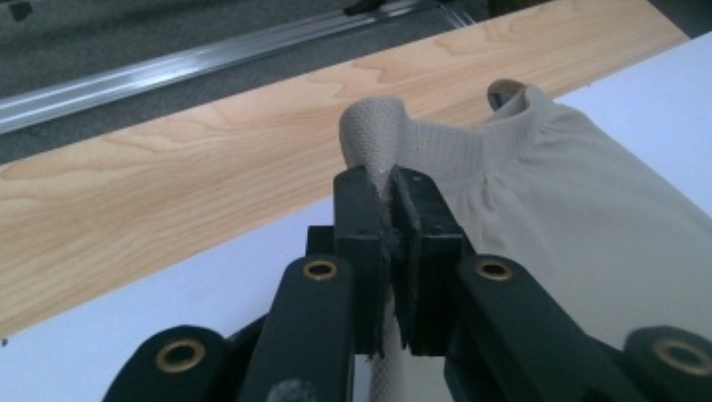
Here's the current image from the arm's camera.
Operator: farther from camera: pixel [419, 248] or pixel [371, 157]? Reply in plain English.
Robot: Looking at pixel [419, 248] and pixel [371, 157], the one further back is pixel [371, 157].
Operator: How far is pixel [185, 321] away from pixel [258, 266]? Reply in plain English.
Robot: The distance of pixel [185, 321] from pixel [258, 266] is about 43 mm.
Operator: Which is more close to camera, pixel [187, 234] or pixel [637, 44]? Reply in plain English.
Robot: In this photo, of pixel [187, 234] and pixel [637, 44], the one closer to the camera is pixel [187, 234].
Operator: Give me the depth of pixel [141, 311]. Reply in plain English.
Robot: From the lens, pixel [141, 311] is about 191 mm away.
Operator: From where this photo was taken, how far away is pixel [185, 321]? Reply in plain English.
Robot: Relative to the camera, pixel [185, 321] sits at a depth of 194 mm.
